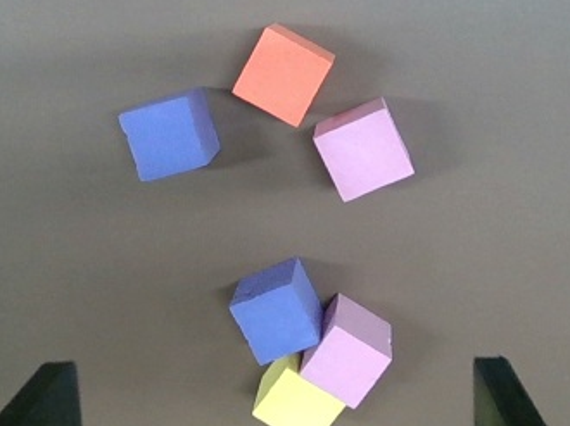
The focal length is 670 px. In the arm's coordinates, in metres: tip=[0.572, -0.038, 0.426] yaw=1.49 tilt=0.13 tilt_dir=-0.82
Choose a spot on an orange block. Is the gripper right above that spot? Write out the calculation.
Orange block: at (285, 71)
Going straight down, the gripper lands at: (345, 92)
Gap right in the image: about -0.043 m
Gap up in the image: about 0.028 m
Image right, in the arm's axes = (cos(yaw), sin(yaw)) = (cos(1.49), sin(1.49)) = (0.081, 0.997)
Image up, in the arm's axes = (-sin(yaw), cos(yaw)) = (-0.997, 0.081)
Move = gap right * image right + gap up * image up = -0.043 * (0.081, 0.997) + 0.028 * (-0.997, 0.081) = (-0.031, -0.041) m
Target = tip + move = (0.572, -0.038) + (-0.031, -0.041) = (0.541, -0.079) m
Distance to move = sqrt((-0.031)^2 + (-0.041)^2) = 0.051 m
Lined up (within 0.02 m)? 0.051 >= 0.02, so no
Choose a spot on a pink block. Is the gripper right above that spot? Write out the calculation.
Pink block: at (346, 364)
Going straight down, the gripper lands at: (345, 92)
Gap right in the image: about 0.001 m
Gap up in the image: about -0.228 m
Image right, in the arm's axes = (cos(yaw), sin(yaw)) = (cos(1.49), sin(1.49)) = (0.081, 0.997)
Image up, in the arm's axes = (-sin(yaw), cos(yaw)) = (-0.997, 0.081)
Move = gap right * image right + gap up * image up = 0.001 * (0.081, 0.997) + (-0.228) * (-0.997, 0.081) = (0.227, -0.017) m
Target = tip + move = (0.572, -0.038) + (0.227, -0.017) = (0.799, -0.055) m
Distance to move = sqrt(0.227^2 + (-0.017)^2) = 0.228 m
Lined up (within 0.02 m)? 0.228 >= 0.02, so no
